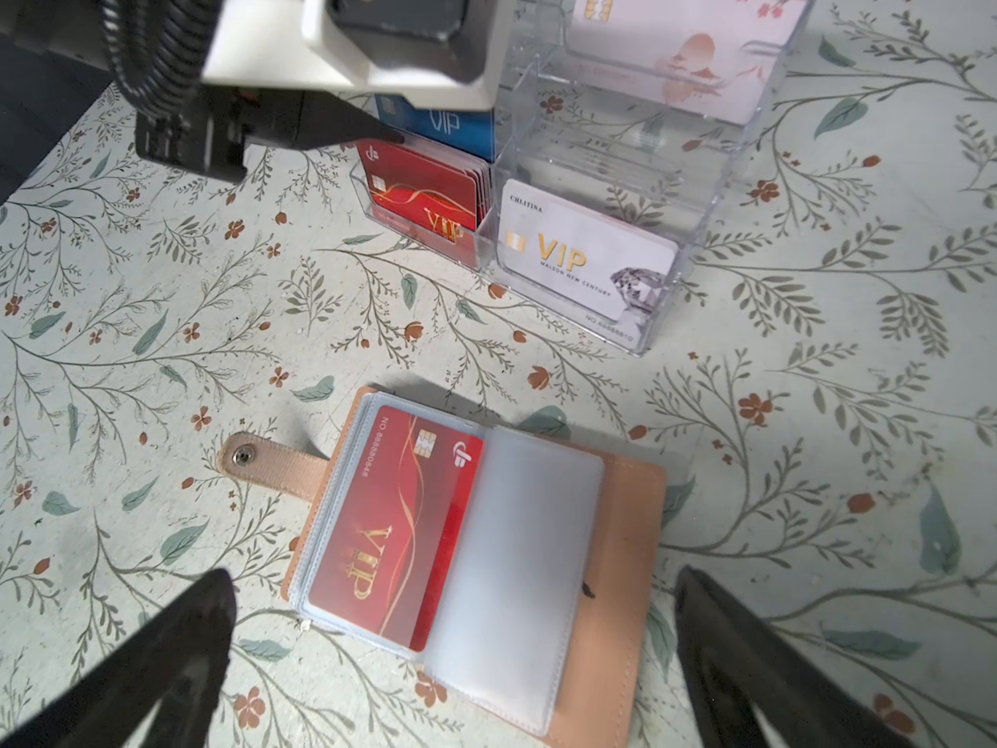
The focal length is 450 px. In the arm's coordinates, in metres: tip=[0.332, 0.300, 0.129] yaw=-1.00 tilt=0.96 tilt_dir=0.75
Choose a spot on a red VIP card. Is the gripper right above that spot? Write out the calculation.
Red VIP card: pixel (393, 539)
Where the gripper would land: (510, 589)
Offset right in the picture: about -0.052 m
Offset up in the picture: about 0.018 m
Picture right, in the arm's axes = (cos(yaw), sin(yaw)) = (cos(-1.00), sin(-1.00)) = (0.540, -0.841)
Picture up, in the arm's axes = (-sin(yaw), cos(yaw)) = (0.841, 0.540)
Move = offset right * picture right + offset up * picture up = -0.052 * (0.540, -0.841) + 0.018 * (0.841, 0.540) = (-0.013, 0.053) m
Goal = tip + move = (0.332, 0.300) + (-0.013, 0.053) = (0.319, 0.353) m
Length of the move = sqrt((-0.013)^2 + 0.053^2) = 0.055 m
Lined up (within 0.02 m)? 0.055 >= 0.02, so no
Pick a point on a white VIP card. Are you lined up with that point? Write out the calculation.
White VIP card: pixel (592, 258)
Where the gripper would land: (510, 589)
Offset right in the picture: about 0.048 m
Offset up in the picture: about 0.128 m
Picture right, in the arm's axes = (cos(yaw), sin(yaw)) = (cos(-1.00), sin(-1.00)) = (0.540, -0.841)
Picture up, in the arm's axes = (-sin(yaw), cos(yaw)) = (0.841, 0.540)
Move = offset right * picture right + offset up * picture up = 0.048 * (0.540, -0.841) + 0.128 * (0.841, 0.540) = (0.134, 0.029) m
Goal = tip + move = (0.332, 0.300) + (0.134, 0.029) = (0.466, 0.329) m
Length of the move = sqrt(0.134^2 + 0.029^2) = 0.137 m
Lined up (within 0.02 m)? 0.137 >= 0.02, so no
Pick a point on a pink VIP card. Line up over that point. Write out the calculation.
Pink VIP card: pixel (676, 14)
Where the gripper would land: (510, 589)
Offset right in the picture: about 0.087 m
Offset up in the picture: about 0.187 m
Picture right, in the arm's axes = (cos(yaw), sin(yaw)) = (cos(-1.00), sin(-1.00)) = (0.540, -0.841)
Picture up, in the arm's axes = (-sin(yaw), cos(yaw)) = (0.841, 0.540)
Move = offset right * picture right + offset up * picture up = 0.087 * (0.540, -0.841) + 0.187 * (0.841, 0.540) = (0.204, 0.028) m
Goal = tip + move = (0.332, 0.300) + (0.204, 0.028) = (0.536, 0.328) m
Length of the move = sqrt(0.204^2 + 0.028^2) = 0.206 m
Lined up already (within 0.02 m)? 0.206 >= 0.02, so no
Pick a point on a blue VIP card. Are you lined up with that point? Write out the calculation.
Blue VIP card: pixel (460, 128)
Where the gripper would land: (510, 589)
Offset right in the picture: about -0.010 m
Offset up in the picture: about 0.203 m
Picture right, in the arm's axes = (cos(yaw), sin(yaw)) = (cos(-1.00), sin(-1.00)) = (0.540, -0.841)
Picture up, in the arm's axes = (-sin(yaw), cos(yaw)) = (0.841, 0.540)
Move = offset right * picture right + offset up * picture up = -0.010 * (0.540, -0.841) + 0.203 * (0.841, 0.540) = (0.165, 0.118) m
Goal = tip + move = (0.332, 0.300) + (0.165, 0.118) = (0.497, 0.418) m
Length of the move = sqrt(0.165^2 + 0.118^2) = 0.203 m
Lined up (within 0.02 m)? 0.203 >= 0.02, so no
